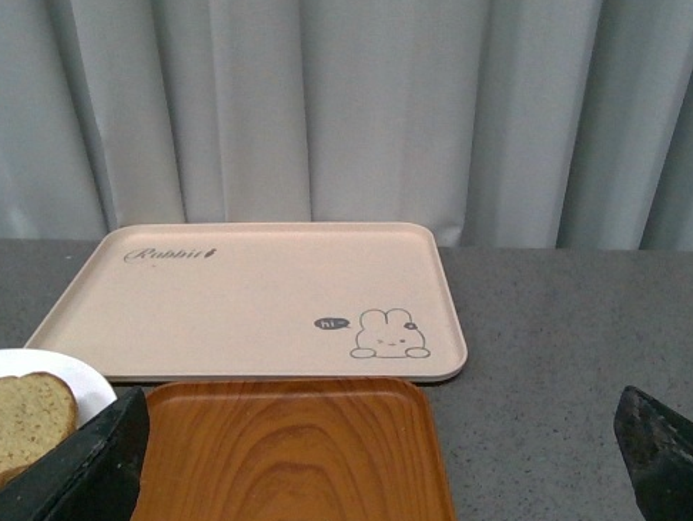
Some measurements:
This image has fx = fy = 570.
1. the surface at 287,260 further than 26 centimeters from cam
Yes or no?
Yes
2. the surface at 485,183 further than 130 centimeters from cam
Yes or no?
No
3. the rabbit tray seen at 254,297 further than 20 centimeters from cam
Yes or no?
Yes
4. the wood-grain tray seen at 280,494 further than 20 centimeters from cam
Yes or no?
Yes
